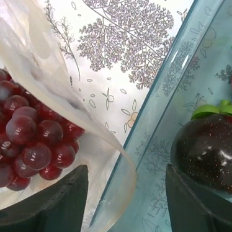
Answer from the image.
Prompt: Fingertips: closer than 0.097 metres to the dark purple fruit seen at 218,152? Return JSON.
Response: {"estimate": true}

